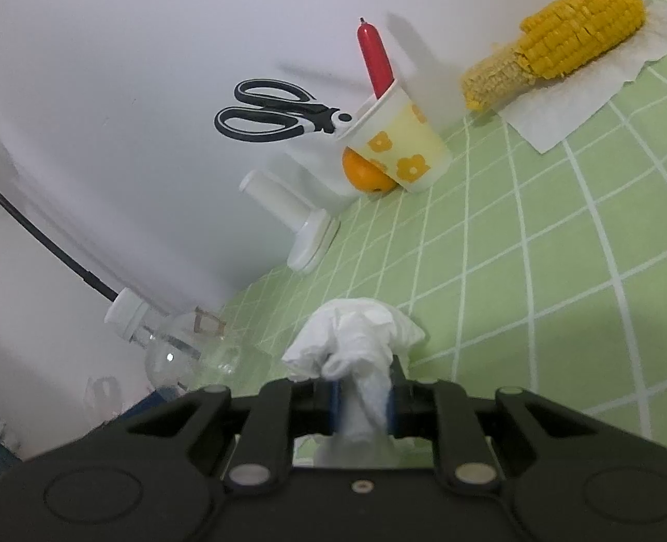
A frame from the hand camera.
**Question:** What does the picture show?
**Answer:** A gripper holds a crumpled white tissue over a green checked surface, with corn, a flowered cup, scissors and a clear bottle nearby.

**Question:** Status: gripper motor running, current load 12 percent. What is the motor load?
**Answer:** The gripper motor load is 12 percent.

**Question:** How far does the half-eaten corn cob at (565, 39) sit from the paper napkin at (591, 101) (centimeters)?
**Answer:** Approximately 5.8 centimeters.

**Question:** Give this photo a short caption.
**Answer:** Gripper with tissue at a tabletop

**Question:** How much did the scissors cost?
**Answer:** The photo can't show what the scissors cost.

